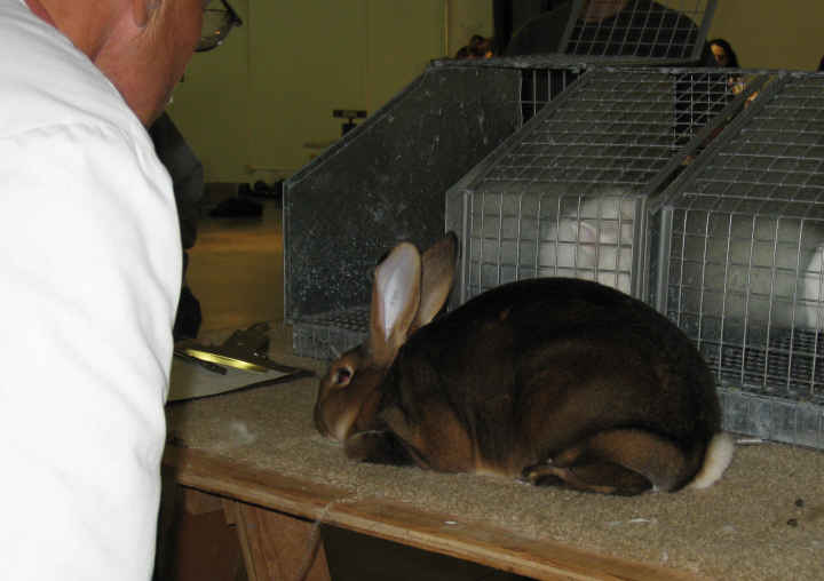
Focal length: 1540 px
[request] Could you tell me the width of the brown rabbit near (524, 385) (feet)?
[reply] 0.6 feet.
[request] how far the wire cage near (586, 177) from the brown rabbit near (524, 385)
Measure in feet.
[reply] 1.0 feet.
